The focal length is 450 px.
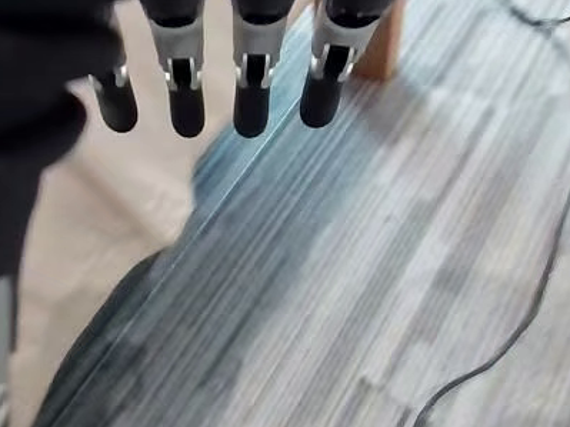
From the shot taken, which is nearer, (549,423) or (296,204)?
(549,423)

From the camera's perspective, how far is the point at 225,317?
58.9 cm

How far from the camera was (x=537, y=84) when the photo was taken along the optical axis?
69.9cm

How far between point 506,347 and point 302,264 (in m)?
0.254

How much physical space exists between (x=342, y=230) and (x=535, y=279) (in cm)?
23.4

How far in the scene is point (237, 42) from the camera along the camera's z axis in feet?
0.503

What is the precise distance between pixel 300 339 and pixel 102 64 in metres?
0.530

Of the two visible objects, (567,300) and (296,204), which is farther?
(296,204)

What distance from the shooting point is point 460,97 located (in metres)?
0.715

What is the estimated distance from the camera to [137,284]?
2.086ft

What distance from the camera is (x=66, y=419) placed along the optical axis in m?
0.547

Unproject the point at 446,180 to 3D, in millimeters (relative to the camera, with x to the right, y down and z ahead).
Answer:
(222, -45, 647)

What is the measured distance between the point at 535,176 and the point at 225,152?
44.6cm

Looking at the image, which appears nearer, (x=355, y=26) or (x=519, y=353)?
(x=355, y=26)

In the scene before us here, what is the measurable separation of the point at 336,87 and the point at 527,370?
0.475 metres

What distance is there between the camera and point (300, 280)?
1.982 ft

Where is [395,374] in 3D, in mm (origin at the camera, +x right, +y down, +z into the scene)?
(126, 188, 528)

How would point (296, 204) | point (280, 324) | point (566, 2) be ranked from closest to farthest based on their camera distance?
point (280, 324) → point (296, 204) → point (566, 2)

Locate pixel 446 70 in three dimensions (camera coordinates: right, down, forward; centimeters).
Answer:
(25.3, -22.6, 74.5)

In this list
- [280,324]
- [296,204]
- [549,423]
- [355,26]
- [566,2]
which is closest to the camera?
[355,26]

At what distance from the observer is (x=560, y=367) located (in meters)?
0.502

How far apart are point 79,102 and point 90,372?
23.44 inches

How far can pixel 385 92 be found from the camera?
0.747 m
